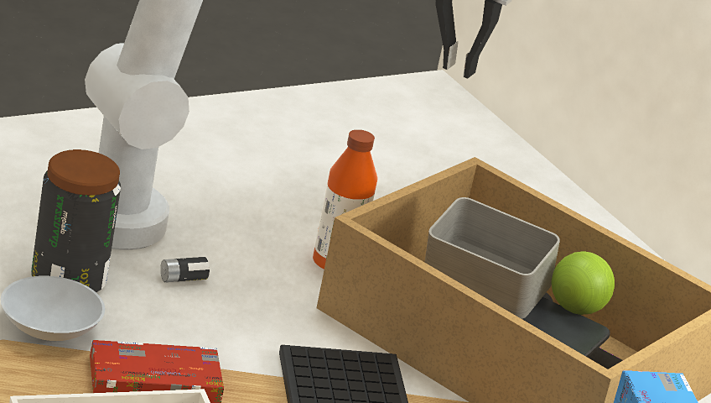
The segment joining the box at pixel (154, 368) and the point at (63, 165) has a length of 0.25 m.
A string stretched from the jar at pixel (77, 217) to the bin at pixel (494, 254) would measure 0.49 m.
The picture puts the bin at pixel (494, 254) at a depth of 2.65 m.
A string stretched from the battery at pixel (184, 269) to the point at (12, 145) would measure 0.35 m.
From the lens, the jar at pixel (77, 217) is about 2.49 m away.
Seen from the camera, the box at pixel (154, 368) lies at a depth of 2.42 m.
The estimated depth of the battery at pixel (184, 269) from the camera is 2.60 m.
